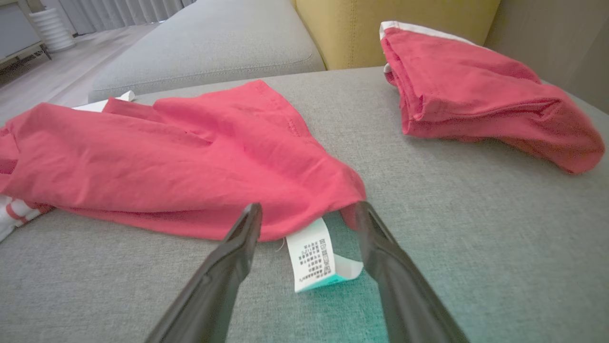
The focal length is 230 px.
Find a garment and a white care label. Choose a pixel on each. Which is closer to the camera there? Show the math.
Garment: at (162, 167), depth: about 14.9 cm
White care label: at (322, 268), depth: about 11.5 cm
Depths: 11.5 < 14.9
Answer: white care label
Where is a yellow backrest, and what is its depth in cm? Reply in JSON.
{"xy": [341, 22], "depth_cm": 44.5}
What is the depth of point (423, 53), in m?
0.215
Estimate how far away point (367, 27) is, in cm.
42.2
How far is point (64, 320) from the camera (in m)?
0.122
